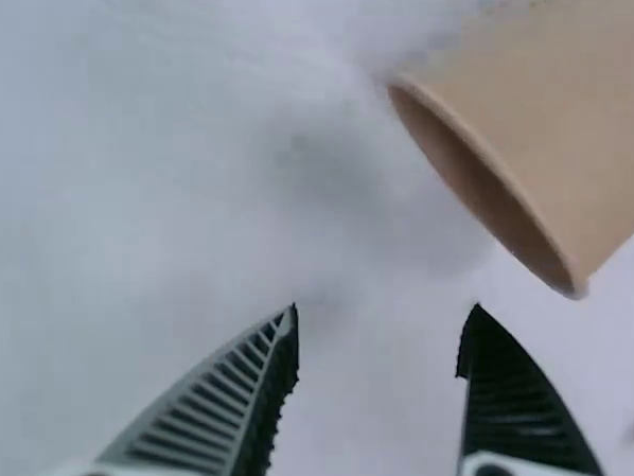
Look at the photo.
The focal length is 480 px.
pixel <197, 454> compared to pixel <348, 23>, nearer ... Pixel <197, 454>
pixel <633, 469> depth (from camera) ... 0.177 metres
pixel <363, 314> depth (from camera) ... 0.191 metres
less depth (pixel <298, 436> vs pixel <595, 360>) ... Pixel <595, 360>
